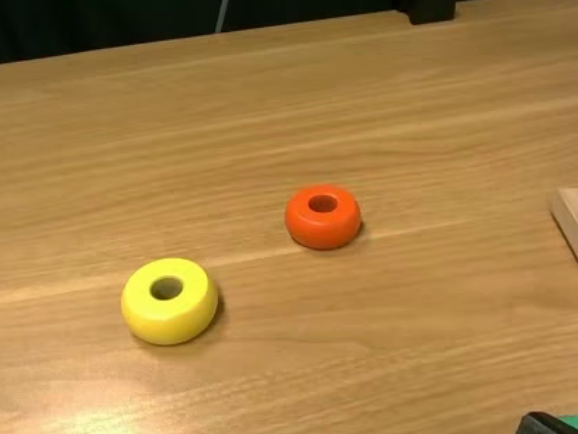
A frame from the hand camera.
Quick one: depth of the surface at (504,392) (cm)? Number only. 24.3
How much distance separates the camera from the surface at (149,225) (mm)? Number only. 341
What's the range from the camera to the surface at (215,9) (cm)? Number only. 72.4
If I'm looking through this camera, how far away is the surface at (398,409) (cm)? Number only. 23.7
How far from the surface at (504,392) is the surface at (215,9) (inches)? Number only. 24.5
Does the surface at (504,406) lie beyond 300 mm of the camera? no
